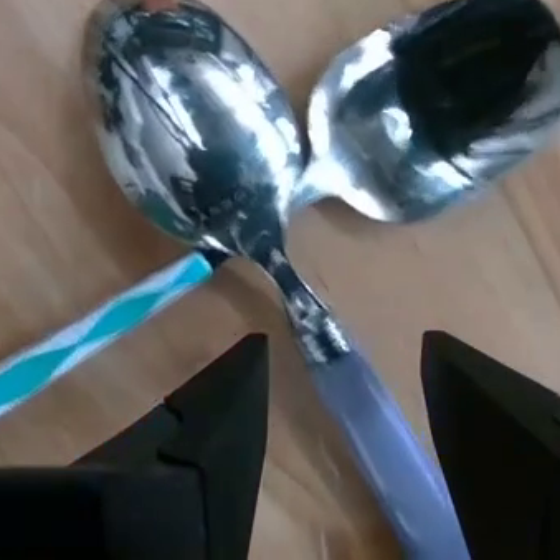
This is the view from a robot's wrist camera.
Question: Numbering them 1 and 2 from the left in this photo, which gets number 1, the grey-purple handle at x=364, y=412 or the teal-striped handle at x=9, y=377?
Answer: the teal-striped handle

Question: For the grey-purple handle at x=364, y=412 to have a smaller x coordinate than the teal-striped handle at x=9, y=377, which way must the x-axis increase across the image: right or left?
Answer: left

